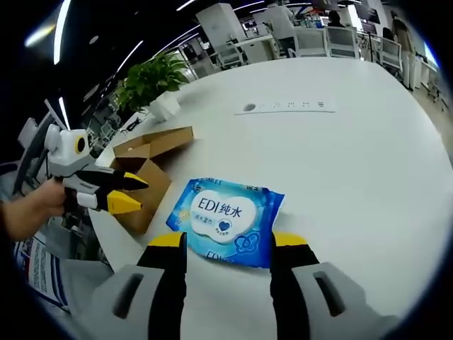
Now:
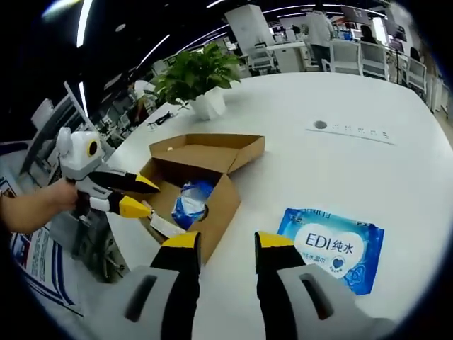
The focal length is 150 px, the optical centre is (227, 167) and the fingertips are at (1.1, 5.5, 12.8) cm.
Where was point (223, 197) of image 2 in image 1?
[149, 177]
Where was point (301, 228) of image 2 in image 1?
[198, 194]
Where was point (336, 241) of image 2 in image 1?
[224, 205]
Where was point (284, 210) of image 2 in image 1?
[188, 181]
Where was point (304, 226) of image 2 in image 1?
[200, 192]
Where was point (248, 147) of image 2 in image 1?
[168, 136]
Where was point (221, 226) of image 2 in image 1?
[151, 204]
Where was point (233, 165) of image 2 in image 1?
[154, 151]
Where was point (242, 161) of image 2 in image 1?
[163, 147]
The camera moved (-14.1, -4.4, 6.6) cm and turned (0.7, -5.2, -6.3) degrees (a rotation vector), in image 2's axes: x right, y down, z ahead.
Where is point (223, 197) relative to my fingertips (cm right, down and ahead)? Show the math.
Same point in image 1: (149, 177)
Lens distortion: too large to triangulate
Depth ≈ 25.0 cm
Right of the camera ≈ -0.7 cm
Down from the camera ≈ 5.2 cm
From the fingertips = (right, down, depth) - fingertips = (-0.7, 5.2, 25.0) - (1.1, 5.5, 12.8) = (-1.8, -0.3, 12.2) cm
Would closing now pinch that exact spot? no
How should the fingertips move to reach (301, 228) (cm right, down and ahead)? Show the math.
Same point in image 1: (198, 194)
Lens distortion: too large to triangulate
Depth ≈ 18.5 cm
Right of the camera ≈ 10.8 cm
Down from the camera ≈ 8.9 cm
From the fingertips = (right, down, depth) - fingertips = (10.8, 8.9, 18.5) - (1.1, 5.5, 12.8) = (9.7, 3.4, 5.7) cm
Would closing now pinch that exact spot? no
